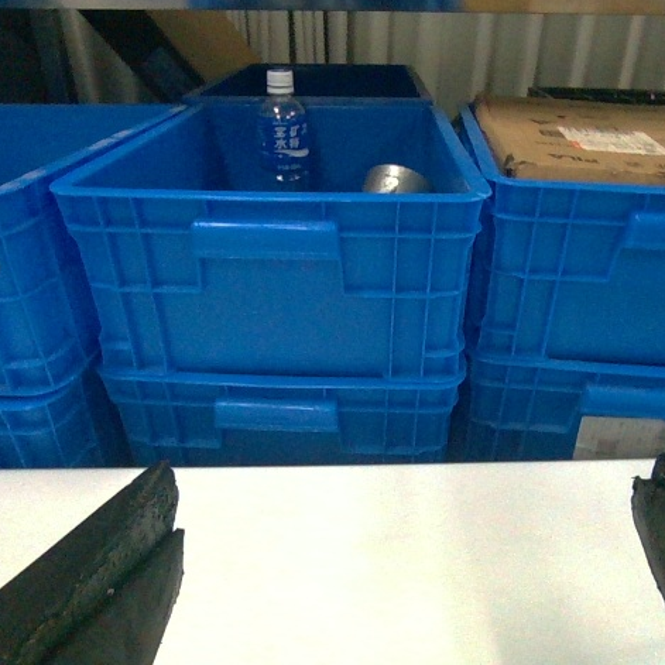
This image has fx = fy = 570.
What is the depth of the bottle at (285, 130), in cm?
67.7
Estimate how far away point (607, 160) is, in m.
0.525
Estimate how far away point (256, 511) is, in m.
0.415
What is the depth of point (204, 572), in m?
0.375
